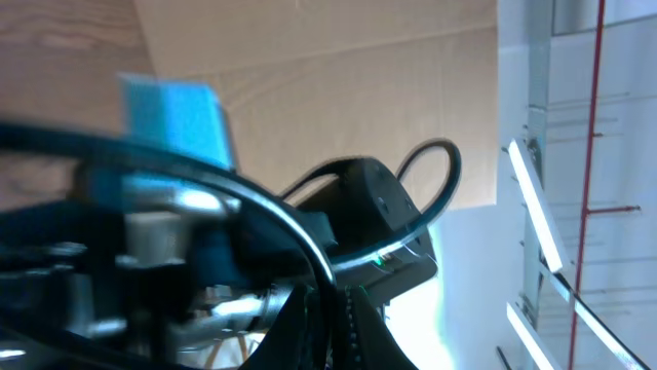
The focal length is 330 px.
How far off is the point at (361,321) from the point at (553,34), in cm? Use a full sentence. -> A string stretched from the point at (553,34) to the point at (361,321) would measure 320 centimetres.
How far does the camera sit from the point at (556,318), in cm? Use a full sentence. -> The estimated depth of the point at (556,318) from the camera is 324 centimetres.
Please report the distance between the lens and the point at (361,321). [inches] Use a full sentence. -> The distance between the lens and the point at (361,321) is 3 inches.
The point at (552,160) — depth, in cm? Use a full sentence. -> Along the camera's viewing axis, the point at (552,160) is 283 centimetres out.
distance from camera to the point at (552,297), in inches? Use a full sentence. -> Measured from the camera, the point at (552,297) is 126 inches away.
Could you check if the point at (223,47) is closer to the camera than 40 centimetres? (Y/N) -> N.
